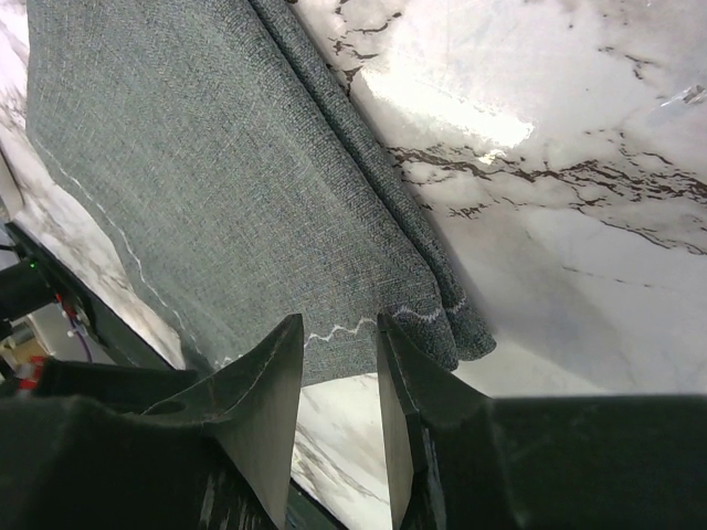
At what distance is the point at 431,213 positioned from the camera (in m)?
0.141

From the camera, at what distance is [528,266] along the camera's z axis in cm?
12.8

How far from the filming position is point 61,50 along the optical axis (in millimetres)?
229

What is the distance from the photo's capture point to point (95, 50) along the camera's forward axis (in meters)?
0.213

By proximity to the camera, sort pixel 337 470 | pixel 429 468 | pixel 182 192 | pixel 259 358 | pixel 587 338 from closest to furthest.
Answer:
pixel 429 468
pixel 259 358
pixel 587 338
pixel 182 192
pixel 337 470

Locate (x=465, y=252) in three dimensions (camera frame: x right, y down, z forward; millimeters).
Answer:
(35, -5, 140)

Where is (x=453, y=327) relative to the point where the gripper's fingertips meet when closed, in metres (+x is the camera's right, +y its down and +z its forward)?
(0.040, 0.001, 0.003)

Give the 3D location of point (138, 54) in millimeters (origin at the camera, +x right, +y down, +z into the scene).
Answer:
(-100, -97, 196)

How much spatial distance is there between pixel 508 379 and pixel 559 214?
0.066 meters

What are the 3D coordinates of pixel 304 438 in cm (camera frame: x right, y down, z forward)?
(-3.6, 11.8, 29.6)

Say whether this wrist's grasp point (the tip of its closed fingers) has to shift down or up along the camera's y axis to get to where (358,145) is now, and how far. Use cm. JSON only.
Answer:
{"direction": "up", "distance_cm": 5.9}

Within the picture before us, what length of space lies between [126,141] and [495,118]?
0.211 m

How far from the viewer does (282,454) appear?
0.349 feet

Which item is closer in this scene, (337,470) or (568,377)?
(568,377)

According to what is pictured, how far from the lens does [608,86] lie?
9.5cm

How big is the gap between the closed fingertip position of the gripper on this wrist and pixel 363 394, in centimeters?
8.5

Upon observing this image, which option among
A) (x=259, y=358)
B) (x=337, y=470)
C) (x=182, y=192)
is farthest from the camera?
(x=337, y=470)

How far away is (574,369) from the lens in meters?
0.134

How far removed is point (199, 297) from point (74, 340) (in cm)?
52.5

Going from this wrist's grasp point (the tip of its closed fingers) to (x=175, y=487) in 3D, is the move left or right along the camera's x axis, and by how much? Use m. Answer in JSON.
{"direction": "left", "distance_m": 0.017}

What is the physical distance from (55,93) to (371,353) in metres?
0.243

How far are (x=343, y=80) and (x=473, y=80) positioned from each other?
4.4 centimetres

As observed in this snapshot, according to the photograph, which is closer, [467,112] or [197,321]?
[467,112]

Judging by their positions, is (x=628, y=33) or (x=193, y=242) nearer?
(x=628, y=33)

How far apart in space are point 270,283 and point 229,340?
0.088 m

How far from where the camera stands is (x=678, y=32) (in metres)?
0.083

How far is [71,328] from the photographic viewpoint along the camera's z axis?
61.2 centimetres
